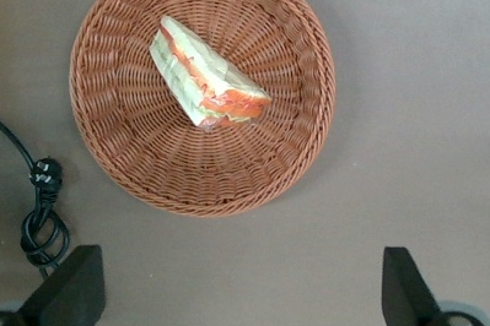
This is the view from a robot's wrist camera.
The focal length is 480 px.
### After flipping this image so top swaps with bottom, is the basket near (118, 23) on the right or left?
left

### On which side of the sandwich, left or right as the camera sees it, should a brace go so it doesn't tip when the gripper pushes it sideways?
left

